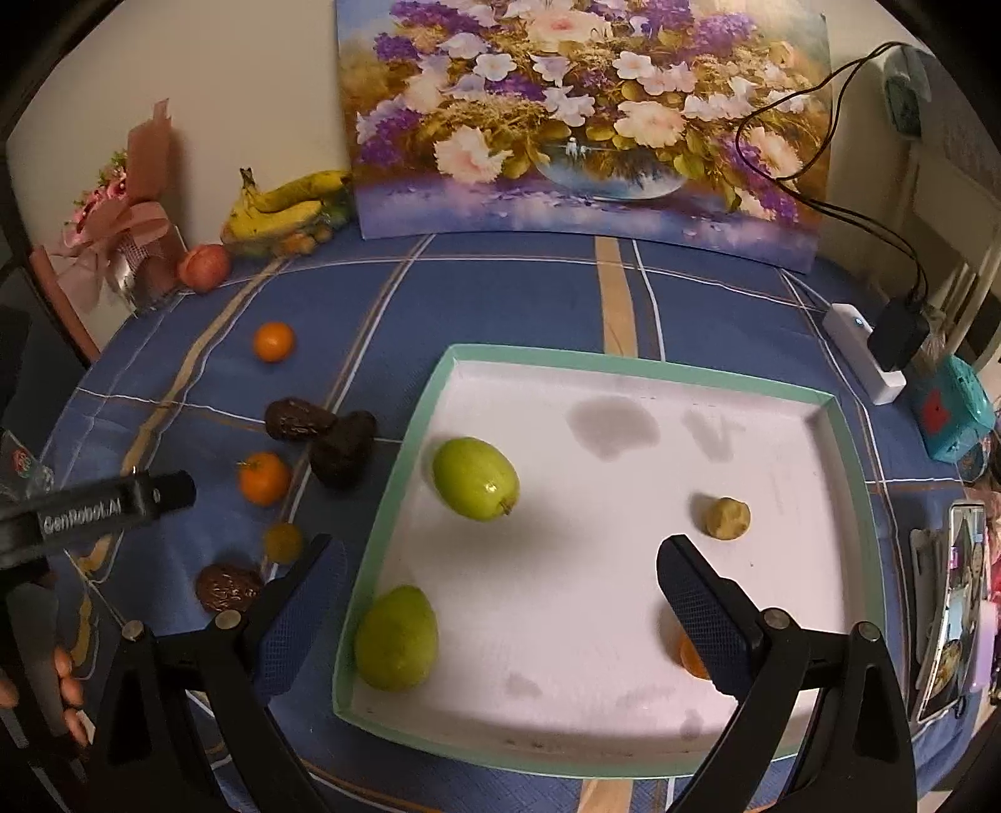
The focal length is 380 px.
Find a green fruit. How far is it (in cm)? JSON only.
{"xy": [474, 478], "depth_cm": 18.4}
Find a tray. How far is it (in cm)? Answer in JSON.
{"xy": [557, 673], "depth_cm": 15.6}
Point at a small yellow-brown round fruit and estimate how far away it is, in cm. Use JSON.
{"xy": [727, 518], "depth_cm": 17.3}
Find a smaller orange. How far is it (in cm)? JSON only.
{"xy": [273, 339], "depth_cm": 28.8}
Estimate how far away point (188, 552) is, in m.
0.199
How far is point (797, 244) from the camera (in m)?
0.324
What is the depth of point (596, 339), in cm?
28.0
